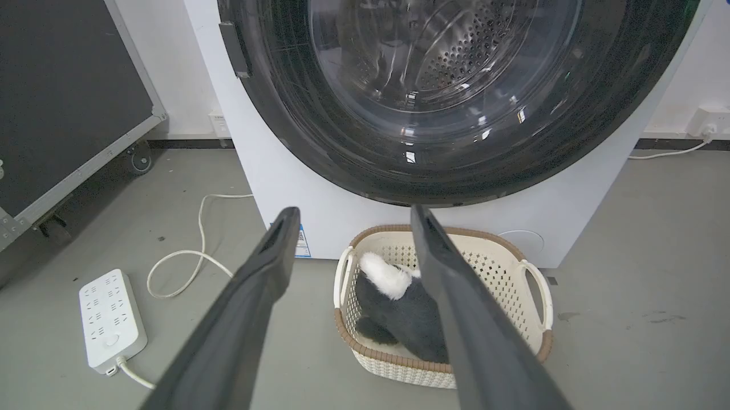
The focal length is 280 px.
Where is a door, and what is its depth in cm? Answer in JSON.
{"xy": [320, 131], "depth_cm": 37.8}
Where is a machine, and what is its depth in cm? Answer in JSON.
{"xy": [273, 188], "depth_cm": 49.4}
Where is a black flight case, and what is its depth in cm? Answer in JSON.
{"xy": [56, 113], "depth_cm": 68.0}
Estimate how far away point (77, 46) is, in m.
0.719
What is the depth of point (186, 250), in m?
0.711
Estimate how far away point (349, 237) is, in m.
0.558
